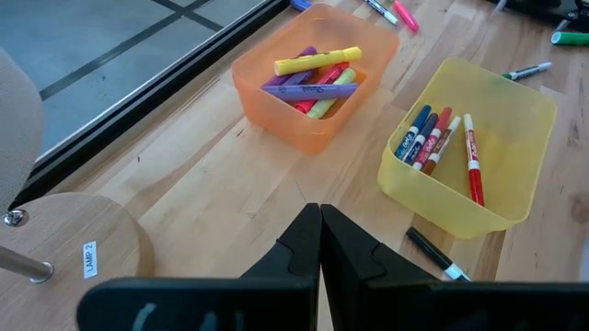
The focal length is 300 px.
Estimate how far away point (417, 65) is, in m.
0.445
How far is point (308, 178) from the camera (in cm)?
32.3
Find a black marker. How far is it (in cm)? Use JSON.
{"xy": [430, 249], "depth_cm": 27.9}
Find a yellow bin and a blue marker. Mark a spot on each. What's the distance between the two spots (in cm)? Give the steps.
Yellow bin: pixel (512, 111), depth ≈ 35.0 cm
Blue marker: pixel (420, 119), depth ≈ 36.5 cm
Offset in the image plane ≈ 10.4 cm
Depth offset = 36.5 - 35.0 = 1.5 cm
Total distance = √(offset in the image plane² + depth offset²) = √(10.4² + 1.5²) = 10.5 cm
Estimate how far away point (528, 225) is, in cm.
30.8
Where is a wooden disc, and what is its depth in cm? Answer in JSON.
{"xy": [76, 219], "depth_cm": 24.8}
